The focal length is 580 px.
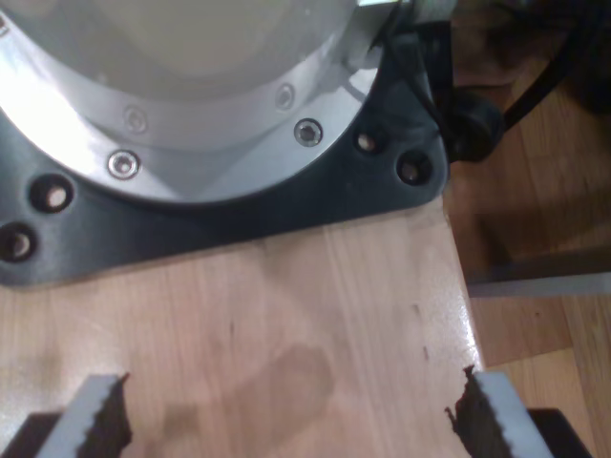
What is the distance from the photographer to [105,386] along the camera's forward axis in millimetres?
121

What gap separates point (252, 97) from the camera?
0.106m

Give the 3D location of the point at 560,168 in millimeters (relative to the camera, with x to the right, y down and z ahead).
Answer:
(488, -125, 1126)

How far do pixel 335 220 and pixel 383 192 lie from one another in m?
0.018

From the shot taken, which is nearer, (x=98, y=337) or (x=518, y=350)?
(x=98, y=337)

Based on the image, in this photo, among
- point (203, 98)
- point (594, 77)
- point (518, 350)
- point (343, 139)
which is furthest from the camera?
point (594, 77)

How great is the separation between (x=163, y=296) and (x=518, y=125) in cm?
106.6

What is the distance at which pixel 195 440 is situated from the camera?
17.5 centimetres

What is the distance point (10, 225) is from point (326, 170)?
9.3cm

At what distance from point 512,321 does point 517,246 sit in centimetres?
14.9

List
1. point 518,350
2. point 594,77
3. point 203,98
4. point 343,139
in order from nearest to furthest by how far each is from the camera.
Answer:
point 203,98 < point 343,139 < point 518,350 < point 594,77

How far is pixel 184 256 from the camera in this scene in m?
0.180

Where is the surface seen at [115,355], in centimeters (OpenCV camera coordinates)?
(-5.7, 3.6, 17.4)

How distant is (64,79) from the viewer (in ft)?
0.355

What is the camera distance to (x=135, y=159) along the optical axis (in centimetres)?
15.5

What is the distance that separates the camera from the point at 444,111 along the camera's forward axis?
0.623 ft

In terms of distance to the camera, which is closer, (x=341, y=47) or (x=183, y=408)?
(x=341, y=47)

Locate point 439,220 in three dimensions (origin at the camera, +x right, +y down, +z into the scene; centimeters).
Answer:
(4.4, -0.4, 19.4)

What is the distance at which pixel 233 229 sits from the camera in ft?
0.542

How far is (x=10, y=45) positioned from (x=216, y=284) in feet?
0.300

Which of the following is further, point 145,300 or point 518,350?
point 518,350

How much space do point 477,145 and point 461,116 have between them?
0.040ft

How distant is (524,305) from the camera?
40.62 inches
